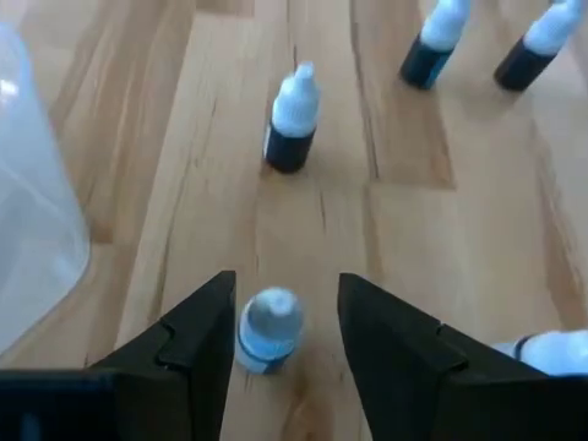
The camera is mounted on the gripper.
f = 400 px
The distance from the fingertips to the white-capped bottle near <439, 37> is 0.154m.
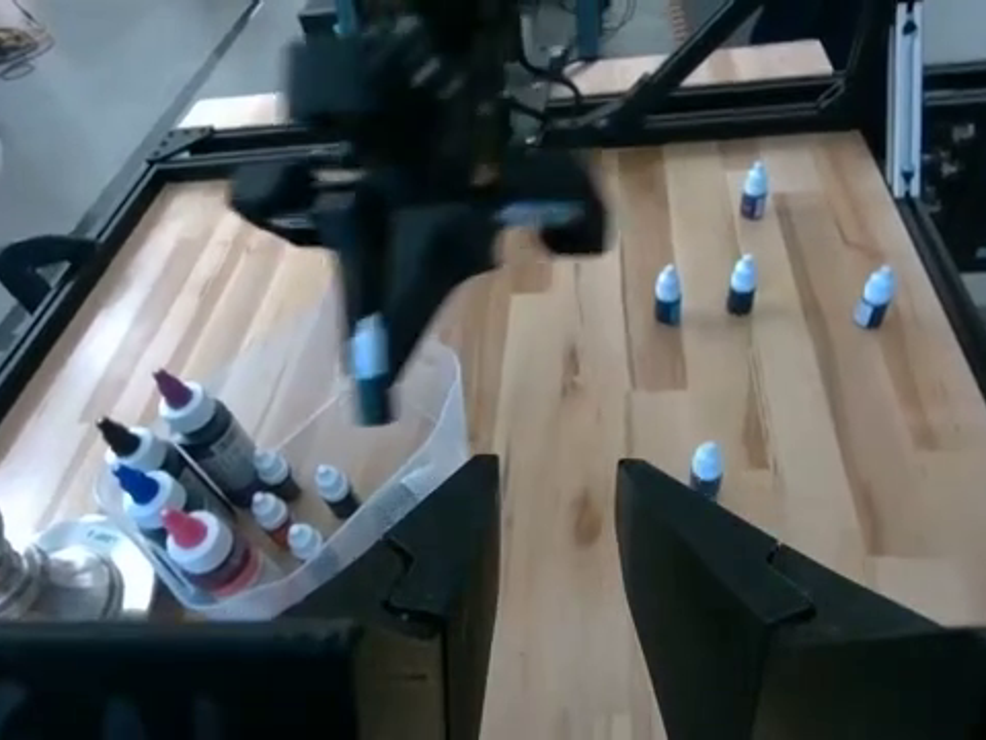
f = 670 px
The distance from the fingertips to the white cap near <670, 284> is 0.407m.
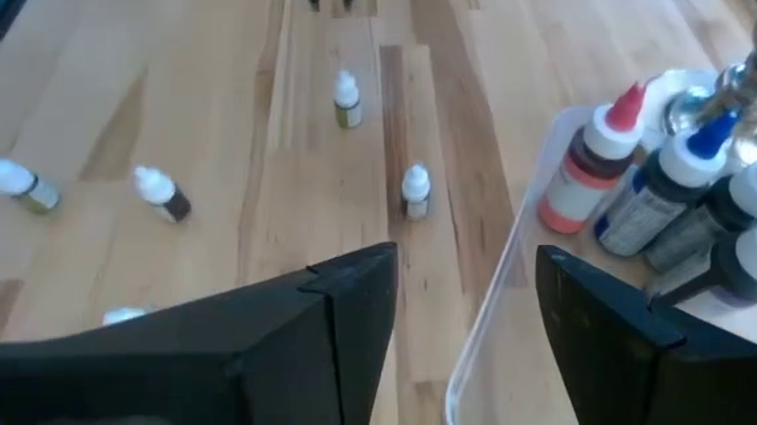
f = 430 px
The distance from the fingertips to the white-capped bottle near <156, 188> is 0.225m.
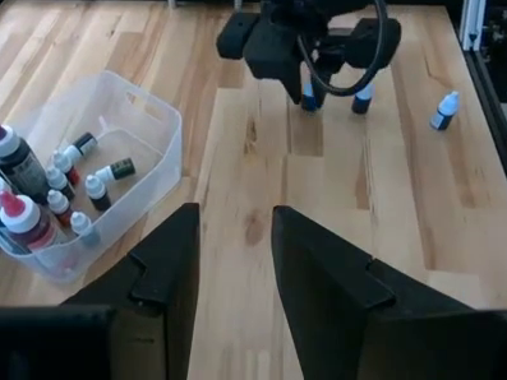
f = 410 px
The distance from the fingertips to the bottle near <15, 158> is 0.328m.
